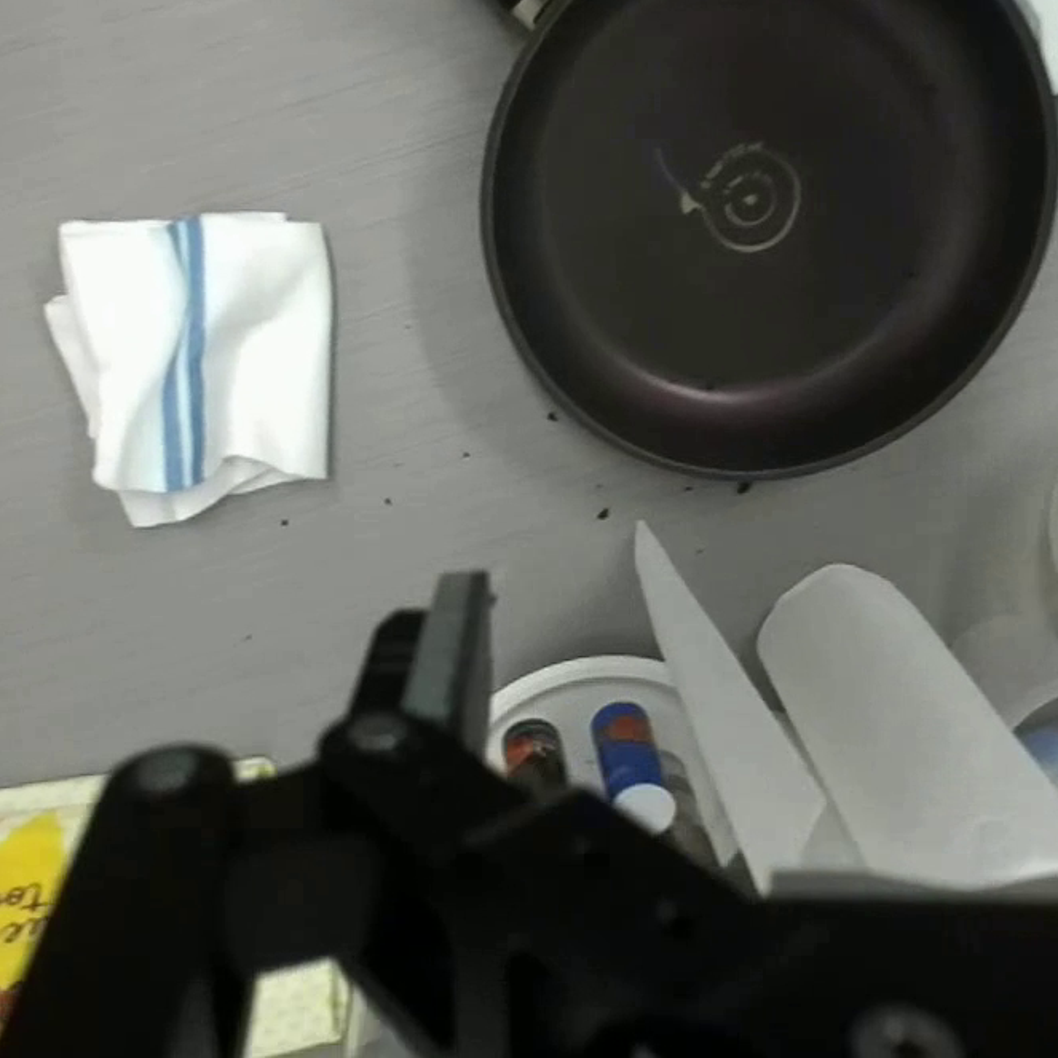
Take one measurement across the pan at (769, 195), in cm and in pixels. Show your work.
Actual size: about 29.2 cm
Opposite edges: (482, 193), (1055, 193)
Apparent size = 1055 - 482 = 573 px
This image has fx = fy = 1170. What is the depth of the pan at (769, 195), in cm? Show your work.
Depth = focal length * actual size / apparent size = 1170 * 29.2 / 573 = 59.6 cm
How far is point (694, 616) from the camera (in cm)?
62.6
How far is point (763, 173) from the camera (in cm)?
65.1
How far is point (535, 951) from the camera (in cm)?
9.1
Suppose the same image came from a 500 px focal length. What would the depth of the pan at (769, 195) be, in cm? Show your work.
Depth = focal length * actual size / apparent size = 500 * 29.2 / 573 = 25.5 cm
